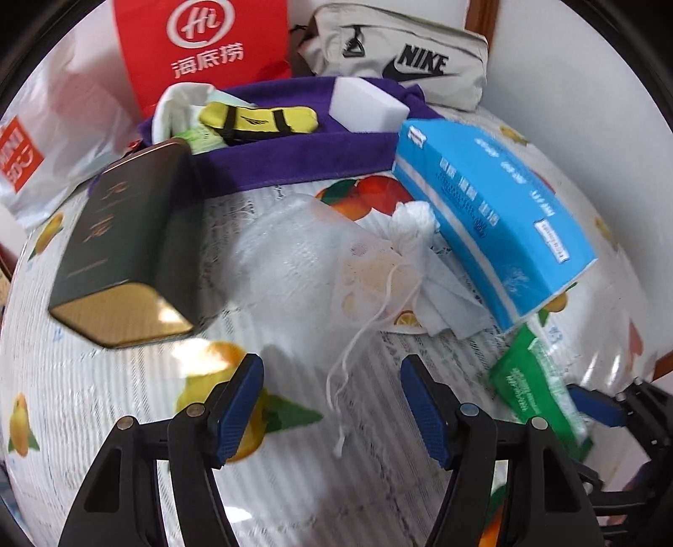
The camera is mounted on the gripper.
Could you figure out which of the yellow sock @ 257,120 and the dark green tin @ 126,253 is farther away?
The yellow sock
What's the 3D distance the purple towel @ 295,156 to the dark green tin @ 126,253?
14cm
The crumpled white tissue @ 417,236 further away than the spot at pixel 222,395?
Yes
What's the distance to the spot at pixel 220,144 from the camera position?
19cm
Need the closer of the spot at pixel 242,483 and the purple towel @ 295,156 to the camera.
The spot at pixel 242,483
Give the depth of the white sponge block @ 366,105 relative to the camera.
19cm
